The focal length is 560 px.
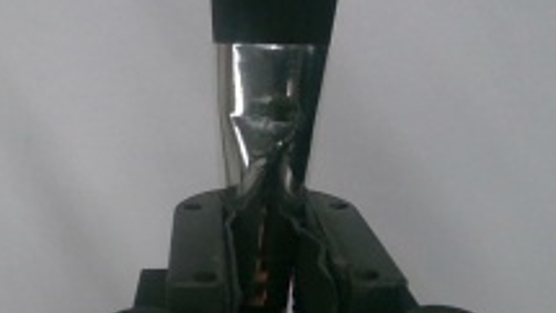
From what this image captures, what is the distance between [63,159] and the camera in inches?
7.43

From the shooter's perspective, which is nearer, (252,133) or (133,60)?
(252,133)

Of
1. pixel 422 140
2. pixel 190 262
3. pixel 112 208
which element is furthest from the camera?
pixel 422 140

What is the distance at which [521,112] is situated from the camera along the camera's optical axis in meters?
0.225

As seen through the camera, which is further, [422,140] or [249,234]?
[422,140]

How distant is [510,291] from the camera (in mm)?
208

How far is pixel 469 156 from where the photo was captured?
217mm

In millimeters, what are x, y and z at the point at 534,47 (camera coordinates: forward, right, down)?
(233, 97, -41)

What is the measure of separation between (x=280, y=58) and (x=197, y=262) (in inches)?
1.14

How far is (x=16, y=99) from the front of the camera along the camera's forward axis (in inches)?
7.51

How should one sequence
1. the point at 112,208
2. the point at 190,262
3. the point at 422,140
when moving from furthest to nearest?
1. the point at 422,140
2. the point at 112,208
3. the point at 190,262

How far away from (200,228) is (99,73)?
0.134m

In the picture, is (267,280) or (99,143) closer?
(267,280)

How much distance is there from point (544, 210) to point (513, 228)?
0.014 metres

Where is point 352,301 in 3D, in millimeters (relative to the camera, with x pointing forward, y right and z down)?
(71, 9, 18)

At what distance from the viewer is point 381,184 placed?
0.682 ft

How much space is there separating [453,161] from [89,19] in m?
0.143

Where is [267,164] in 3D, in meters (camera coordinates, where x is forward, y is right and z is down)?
(0.079, -0.002, 0.001)

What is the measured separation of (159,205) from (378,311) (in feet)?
0.427

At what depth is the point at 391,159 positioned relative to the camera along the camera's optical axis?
8.31 inches

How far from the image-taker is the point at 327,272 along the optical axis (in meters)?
0.077

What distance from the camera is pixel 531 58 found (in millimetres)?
232
